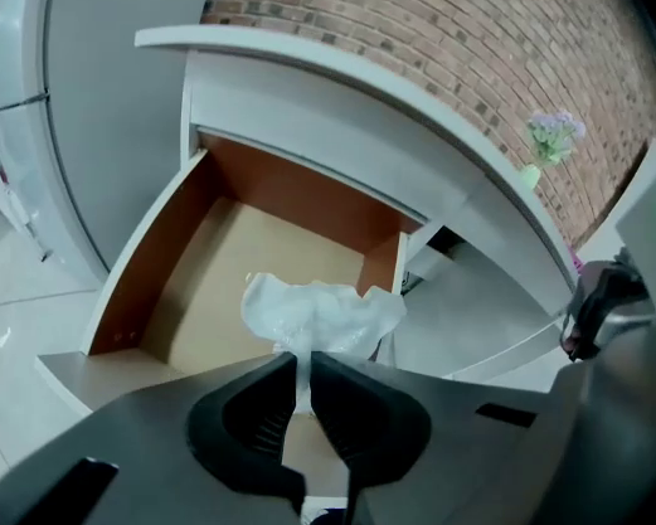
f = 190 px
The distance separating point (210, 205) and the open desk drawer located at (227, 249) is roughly 8.5 cm.
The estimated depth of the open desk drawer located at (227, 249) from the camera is 26.9 cm.
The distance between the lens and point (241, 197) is 28.0 cm.
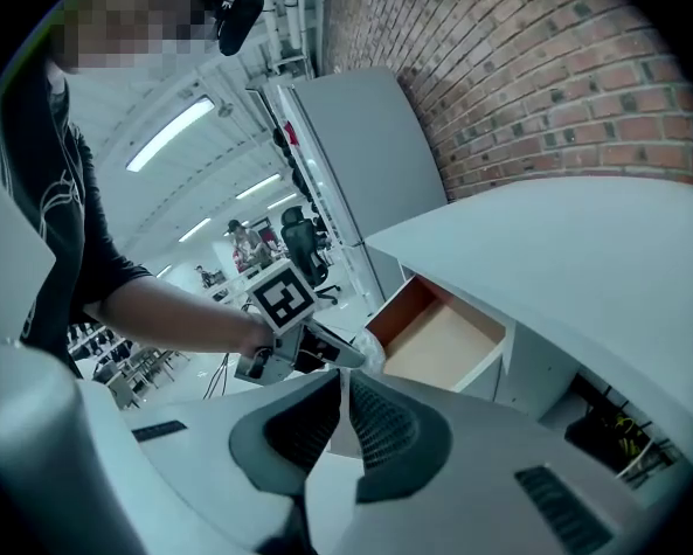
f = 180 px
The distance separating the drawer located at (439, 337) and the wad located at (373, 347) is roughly 22.8 cm.
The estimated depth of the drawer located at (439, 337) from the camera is 37.8 cm.
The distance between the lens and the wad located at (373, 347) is 24.7 cm.
